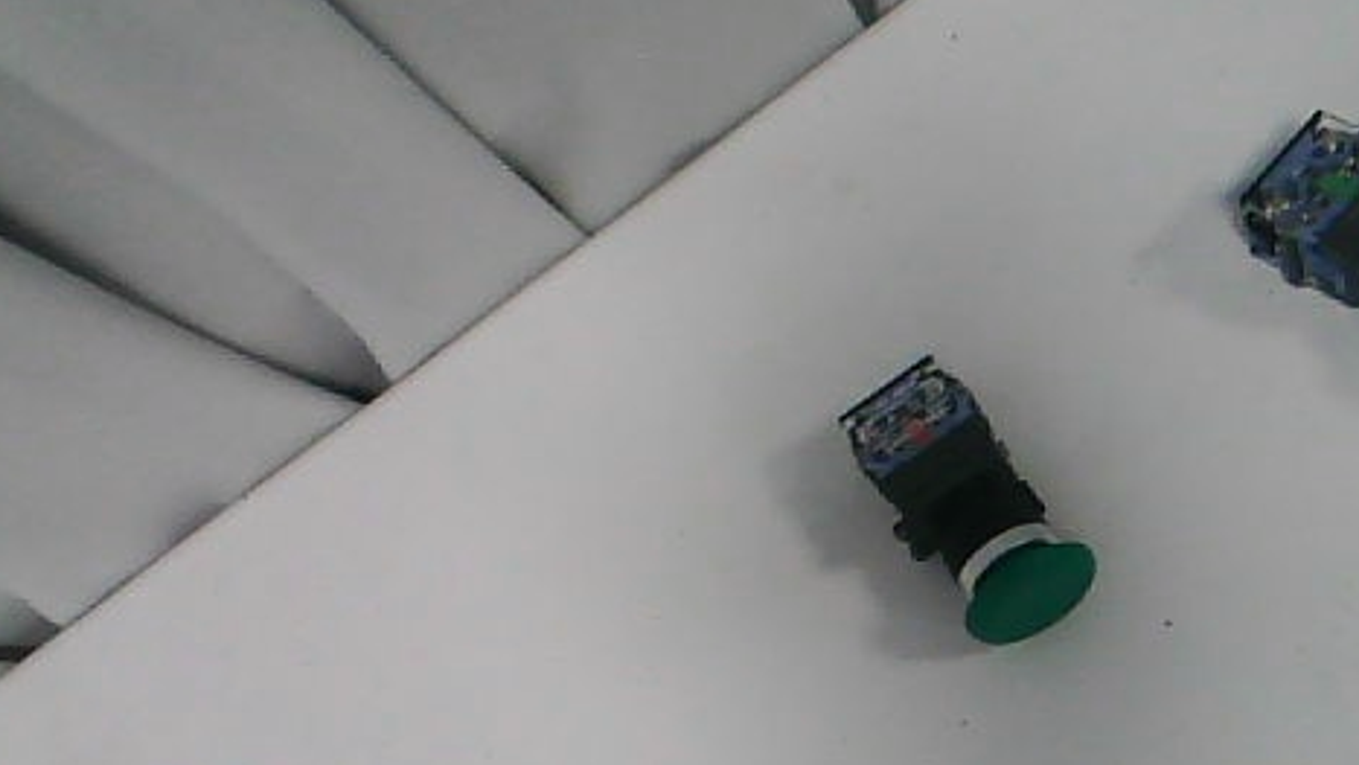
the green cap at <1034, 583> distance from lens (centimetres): 37.1
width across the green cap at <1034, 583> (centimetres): 3.7
